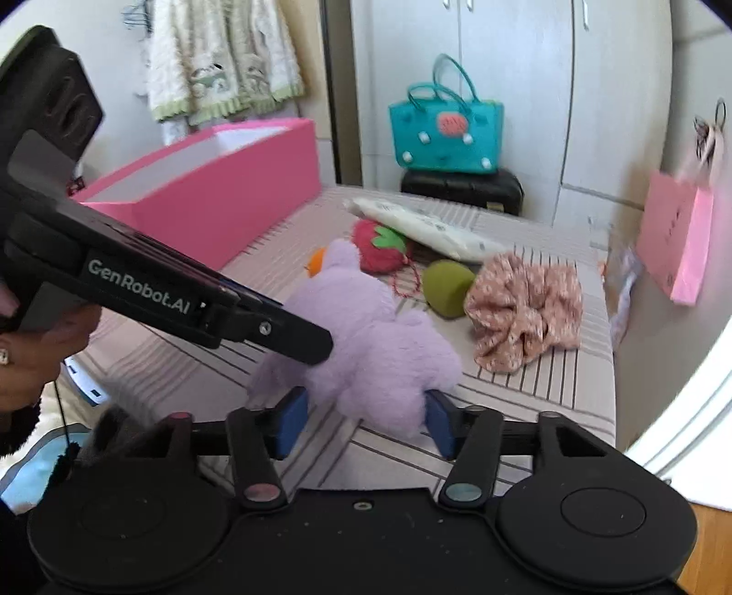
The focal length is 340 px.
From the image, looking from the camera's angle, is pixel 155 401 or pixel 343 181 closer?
pixel 155 401

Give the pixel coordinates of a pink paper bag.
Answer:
(677,243)

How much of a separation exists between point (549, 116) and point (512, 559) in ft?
3.603

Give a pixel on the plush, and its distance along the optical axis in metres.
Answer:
[379, 348], 0.148 metres

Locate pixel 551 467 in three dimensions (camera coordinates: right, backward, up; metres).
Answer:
(0.043, -0.064, -0.034)

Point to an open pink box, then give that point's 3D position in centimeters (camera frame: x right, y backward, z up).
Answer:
(219, 192), at (-13.1, -27.9, 11.5)

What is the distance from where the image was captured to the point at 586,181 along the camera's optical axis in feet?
2.754

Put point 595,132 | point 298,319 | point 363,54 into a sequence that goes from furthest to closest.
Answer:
point 363,54 → point 595,132 → point 298,319

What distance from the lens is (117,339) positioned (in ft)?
0.806

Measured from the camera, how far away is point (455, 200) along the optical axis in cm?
85.6

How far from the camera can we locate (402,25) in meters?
0.742

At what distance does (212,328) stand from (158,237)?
0.194 meters

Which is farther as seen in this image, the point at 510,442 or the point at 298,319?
the point at 298,319

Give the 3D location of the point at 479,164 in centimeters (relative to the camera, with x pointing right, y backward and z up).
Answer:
(31.2, -81.3, 41.4)

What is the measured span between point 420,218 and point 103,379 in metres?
0.292

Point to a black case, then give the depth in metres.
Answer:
(462, 192), 0.838 metres

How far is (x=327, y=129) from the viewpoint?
1174mm

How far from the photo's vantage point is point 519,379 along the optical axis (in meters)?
0.201

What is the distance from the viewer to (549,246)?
32.4 cm

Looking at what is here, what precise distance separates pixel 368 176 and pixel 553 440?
3.892 feet

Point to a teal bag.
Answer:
[446, 133]

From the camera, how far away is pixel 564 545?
41 millimetres
